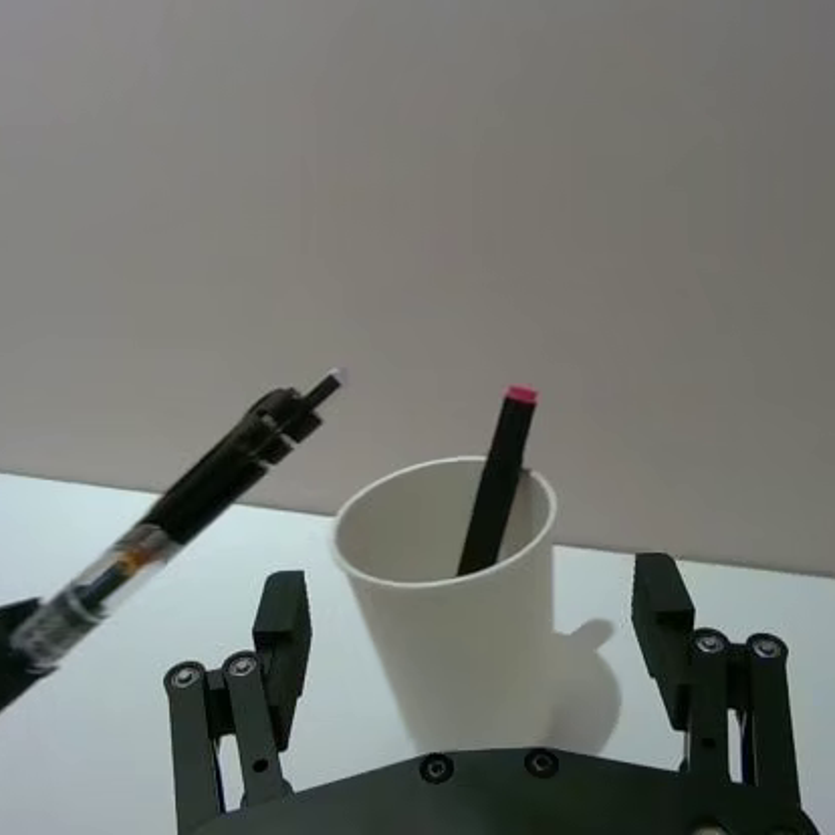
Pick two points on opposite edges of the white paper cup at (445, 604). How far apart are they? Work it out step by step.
True size ≈ 7.1 cm
Endpoints: (360, 604), (551, 604)
Size in pixels = 551 − 360 = 191 px
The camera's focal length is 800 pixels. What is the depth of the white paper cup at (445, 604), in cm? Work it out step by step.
Depth = focal length × true size ÷ size in pixels = 800 × 7.1 ÷ 191 = 29.7 cm
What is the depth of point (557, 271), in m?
0.393
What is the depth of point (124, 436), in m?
0.597
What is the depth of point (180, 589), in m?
0.481
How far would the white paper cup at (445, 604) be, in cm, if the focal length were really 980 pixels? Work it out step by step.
Depth = focal length × true size ÷ size in pixels = 980 × 7.1 ÷ 191 = 36.4 cm
